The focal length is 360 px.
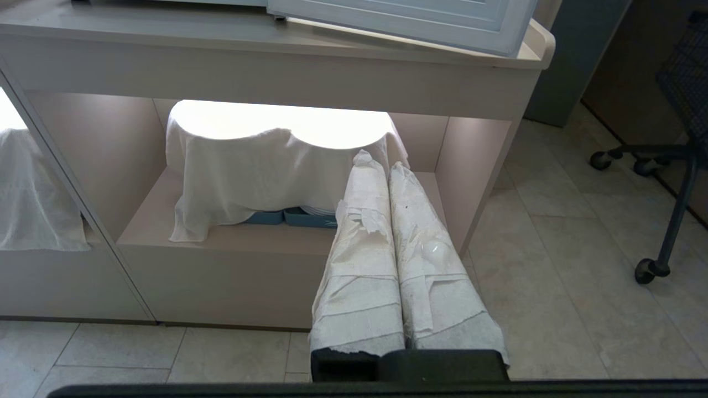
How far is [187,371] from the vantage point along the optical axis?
3.446 ft

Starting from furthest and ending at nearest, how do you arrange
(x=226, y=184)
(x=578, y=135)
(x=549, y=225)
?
(x=578, y=135) > (x=549, y=225) > (x=226, y=184)

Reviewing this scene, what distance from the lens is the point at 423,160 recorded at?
1.132 m

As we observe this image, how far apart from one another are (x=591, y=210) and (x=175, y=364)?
1.777 metres

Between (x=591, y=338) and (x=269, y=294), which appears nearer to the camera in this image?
(x=269, y=294)

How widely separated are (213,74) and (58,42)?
0.225 meters

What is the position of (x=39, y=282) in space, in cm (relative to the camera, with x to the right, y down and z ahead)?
(-85.6, 22.4, 96.5)

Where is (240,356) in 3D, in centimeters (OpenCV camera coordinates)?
(-34.8, 47.9, 108.9)

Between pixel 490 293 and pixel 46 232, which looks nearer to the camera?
pixel 46 232

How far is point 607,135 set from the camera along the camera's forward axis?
2067 millimetres

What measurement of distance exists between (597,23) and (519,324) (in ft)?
5.163

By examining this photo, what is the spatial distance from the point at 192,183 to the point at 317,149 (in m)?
0.309

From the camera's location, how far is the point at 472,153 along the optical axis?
0.806 metres

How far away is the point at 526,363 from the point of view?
1.132 metres

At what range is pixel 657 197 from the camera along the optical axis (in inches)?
68.61

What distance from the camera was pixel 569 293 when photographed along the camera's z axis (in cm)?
132.0

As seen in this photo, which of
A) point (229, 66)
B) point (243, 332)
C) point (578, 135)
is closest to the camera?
point (229, 66)

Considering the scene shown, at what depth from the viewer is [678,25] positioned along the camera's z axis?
169.2 cm

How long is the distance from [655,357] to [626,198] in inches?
32.29

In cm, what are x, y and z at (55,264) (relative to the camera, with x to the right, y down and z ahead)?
(-76.6, 16.6, 91.0)

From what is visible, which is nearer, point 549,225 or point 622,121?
point 549,225

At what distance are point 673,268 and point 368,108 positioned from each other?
1.599 meters

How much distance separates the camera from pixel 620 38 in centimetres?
203.4
